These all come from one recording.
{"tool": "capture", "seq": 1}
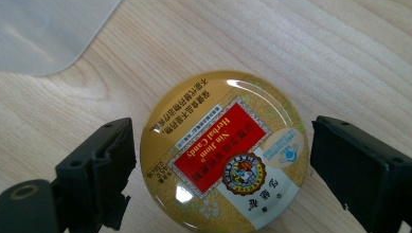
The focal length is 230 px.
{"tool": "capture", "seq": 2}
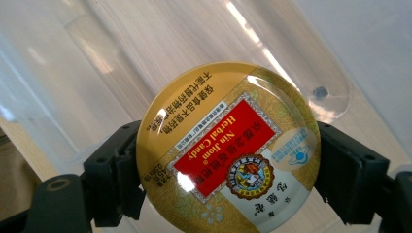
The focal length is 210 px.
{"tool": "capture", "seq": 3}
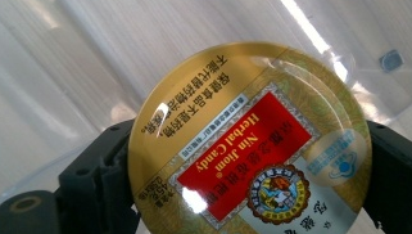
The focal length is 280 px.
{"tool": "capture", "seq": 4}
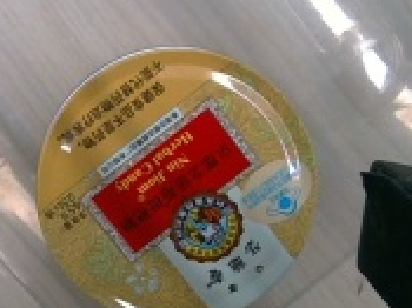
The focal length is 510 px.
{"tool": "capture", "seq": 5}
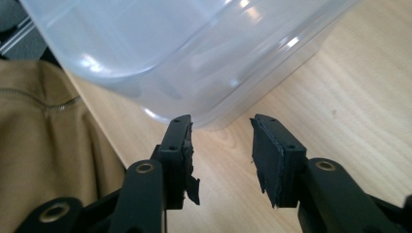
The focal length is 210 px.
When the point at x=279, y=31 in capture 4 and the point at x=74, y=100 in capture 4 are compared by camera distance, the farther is the point at x=279, y=31 in capture 4.
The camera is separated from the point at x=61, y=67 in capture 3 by 5.8 in.
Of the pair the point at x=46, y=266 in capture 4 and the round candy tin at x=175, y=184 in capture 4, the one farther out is the point at x=46, y=266 in capture 4.
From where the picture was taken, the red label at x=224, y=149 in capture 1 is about 3.7 in away.
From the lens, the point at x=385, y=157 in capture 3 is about 2.8 in away.
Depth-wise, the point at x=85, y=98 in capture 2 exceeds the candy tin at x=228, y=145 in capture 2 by 4.6 in.
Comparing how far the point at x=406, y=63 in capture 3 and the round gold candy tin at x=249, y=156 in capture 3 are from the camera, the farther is the point at x=406, y=63 in capture 3.
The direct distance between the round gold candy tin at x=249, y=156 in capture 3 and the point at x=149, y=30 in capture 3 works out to 4.0 in.
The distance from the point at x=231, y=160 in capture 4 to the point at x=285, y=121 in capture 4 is 0.6 in.
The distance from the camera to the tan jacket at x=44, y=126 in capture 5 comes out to 10.7 in.
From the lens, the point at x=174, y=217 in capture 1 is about 3.8 in away.
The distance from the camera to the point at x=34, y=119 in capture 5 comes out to 10.4 in.
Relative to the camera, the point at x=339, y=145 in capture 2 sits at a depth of 2.9 in.
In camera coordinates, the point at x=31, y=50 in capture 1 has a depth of 4.5 in.
